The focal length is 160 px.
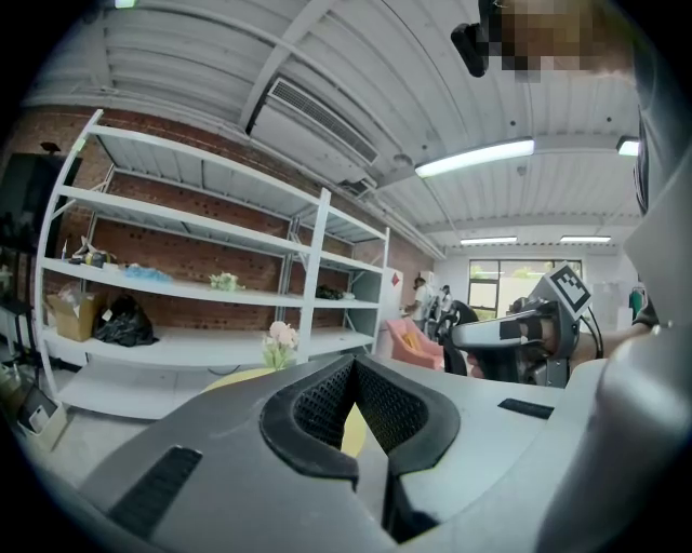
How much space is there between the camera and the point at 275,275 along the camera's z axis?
5.651 feet

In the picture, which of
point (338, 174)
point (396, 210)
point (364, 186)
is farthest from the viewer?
point (396, 210)

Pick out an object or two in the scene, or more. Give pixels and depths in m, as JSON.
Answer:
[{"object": "flowers", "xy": [279, 340], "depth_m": 0.487}]

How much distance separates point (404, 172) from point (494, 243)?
4260 millimetres

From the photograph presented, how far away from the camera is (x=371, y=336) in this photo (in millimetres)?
2052

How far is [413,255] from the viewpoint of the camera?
4.322 m

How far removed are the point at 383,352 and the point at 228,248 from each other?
229.2 centimetres

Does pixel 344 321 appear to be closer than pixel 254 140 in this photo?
No

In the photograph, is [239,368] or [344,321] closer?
[239,368]

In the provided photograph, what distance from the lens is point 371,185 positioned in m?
2.165

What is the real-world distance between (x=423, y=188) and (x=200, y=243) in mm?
3077

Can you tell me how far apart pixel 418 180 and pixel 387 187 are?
546mm

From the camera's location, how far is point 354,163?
168.9cm

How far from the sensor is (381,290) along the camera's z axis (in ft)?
6.593

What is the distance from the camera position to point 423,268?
4.833 meters

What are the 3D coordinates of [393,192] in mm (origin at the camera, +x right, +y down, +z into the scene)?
(767, -1478, 2679)

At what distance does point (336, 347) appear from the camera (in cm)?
151.3

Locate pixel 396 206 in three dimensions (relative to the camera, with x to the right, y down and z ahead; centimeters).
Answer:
(95.3, -141.9, 315.1)
